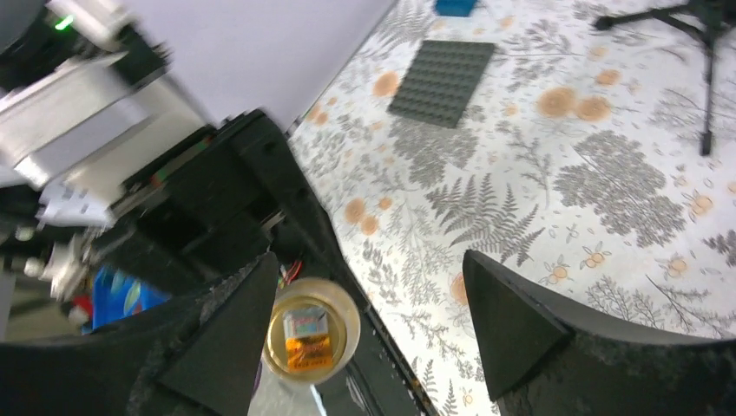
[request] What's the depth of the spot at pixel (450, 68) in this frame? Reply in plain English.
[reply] 537 millimetres from the camera.
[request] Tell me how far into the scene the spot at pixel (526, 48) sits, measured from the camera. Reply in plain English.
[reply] Estimated at 480 millimetres.
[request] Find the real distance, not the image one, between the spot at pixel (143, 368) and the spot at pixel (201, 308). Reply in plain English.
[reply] Somewhere around 25 millimetres.
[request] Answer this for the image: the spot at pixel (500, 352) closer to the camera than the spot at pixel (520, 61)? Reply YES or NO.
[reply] YES
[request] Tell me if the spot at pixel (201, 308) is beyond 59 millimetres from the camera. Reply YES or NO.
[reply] YES
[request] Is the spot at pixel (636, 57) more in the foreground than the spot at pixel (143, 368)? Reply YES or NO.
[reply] NO
